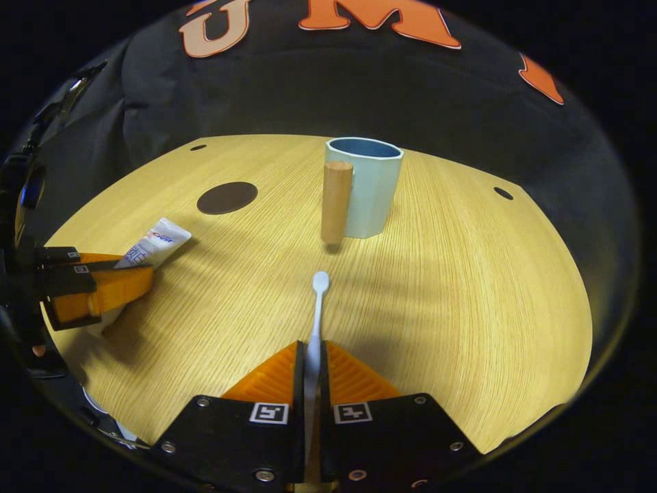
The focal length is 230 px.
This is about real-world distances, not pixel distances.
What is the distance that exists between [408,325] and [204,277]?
0.632 feet

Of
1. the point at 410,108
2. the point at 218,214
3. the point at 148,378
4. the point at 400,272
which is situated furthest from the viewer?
the point at 410,108

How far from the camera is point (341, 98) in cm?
42.6

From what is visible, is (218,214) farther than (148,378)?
Yes

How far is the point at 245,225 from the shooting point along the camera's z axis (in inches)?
9.68

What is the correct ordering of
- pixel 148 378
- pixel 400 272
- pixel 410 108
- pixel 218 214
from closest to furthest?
pixel 148 378, pixel 400 272, pixel 218 214, pixel 410 108

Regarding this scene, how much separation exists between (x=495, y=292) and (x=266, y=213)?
0.294 metres

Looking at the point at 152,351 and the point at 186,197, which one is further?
the point at 186,197

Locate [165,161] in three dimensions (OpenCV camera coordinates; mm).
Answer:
(-461, -288, 457)

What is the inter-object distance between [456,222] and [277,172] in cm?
30.1

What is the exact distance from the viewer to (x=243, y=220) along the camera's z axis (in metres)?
0.253

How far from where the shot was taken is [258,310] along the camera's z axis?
0.166 meters

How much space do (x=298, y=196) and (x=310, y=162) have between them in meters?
0.144

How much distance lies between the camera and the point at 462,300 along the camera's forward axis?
7.21 inches

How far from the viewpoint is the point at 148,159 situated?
1.629 ft

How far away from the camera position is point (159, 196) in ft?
1.004

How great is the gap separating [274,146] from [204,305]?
1.513ft

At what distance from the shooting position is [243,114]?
1.665 feet

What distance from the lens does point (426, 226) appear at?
10.30 inches

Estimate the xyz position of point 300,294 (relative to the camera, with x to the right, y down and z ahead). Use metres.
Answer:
(-0.023, 0.046, 0.181)

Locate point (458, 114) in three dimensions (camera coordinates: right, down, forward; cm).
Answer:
(32.0, -35.6, 35.6)

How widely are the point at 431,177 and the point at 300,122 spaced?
384mm

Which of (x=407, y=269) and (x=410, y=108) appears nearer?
(x=407, y=269)
